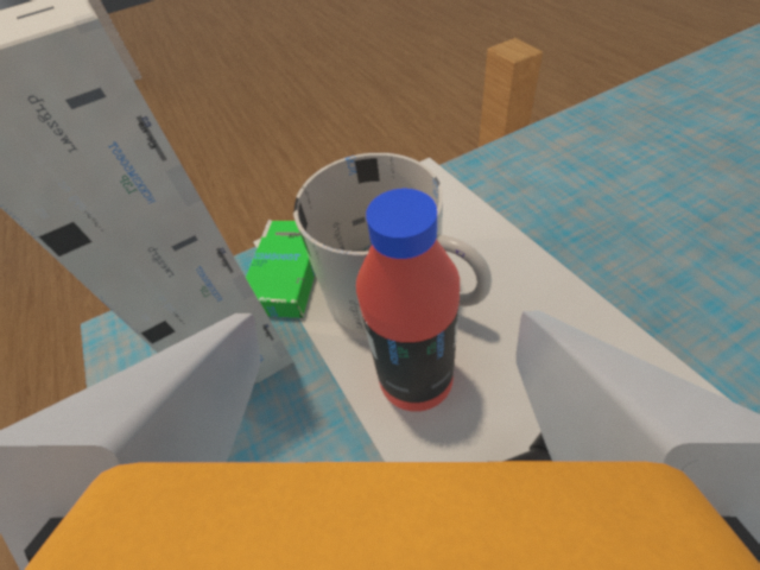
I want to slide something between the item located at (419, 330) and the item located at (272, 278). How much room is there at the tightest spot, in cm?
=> 7.7
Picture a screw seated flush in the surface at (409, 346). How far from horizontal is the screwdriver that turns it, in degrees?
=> 0
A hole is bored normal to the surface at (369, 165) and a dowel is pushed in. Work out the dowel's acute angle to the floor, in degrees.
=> 0
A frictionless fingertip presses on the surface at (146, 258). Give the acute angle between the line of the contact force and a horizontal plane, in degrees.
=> 0
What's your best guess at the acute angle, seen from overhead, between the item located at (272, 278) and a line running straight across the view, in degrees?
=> 83
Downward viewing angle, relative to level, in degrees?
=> 52
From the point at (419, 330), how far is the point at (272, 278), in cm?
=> 17.5
